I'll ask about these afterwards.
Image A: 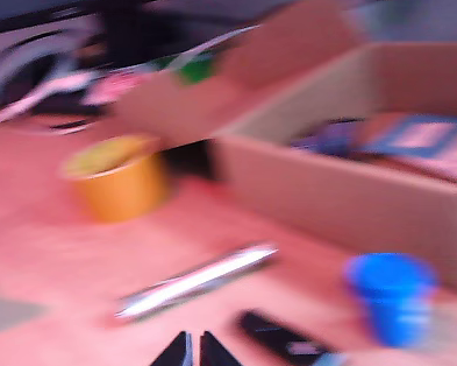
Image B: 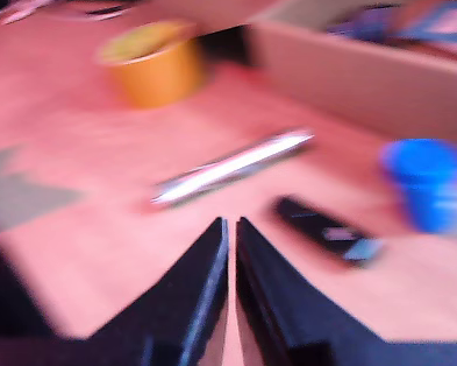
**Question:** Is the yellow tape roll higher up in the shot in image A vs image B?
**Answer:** No

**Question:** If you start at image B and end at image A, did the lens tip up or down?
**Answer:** Up

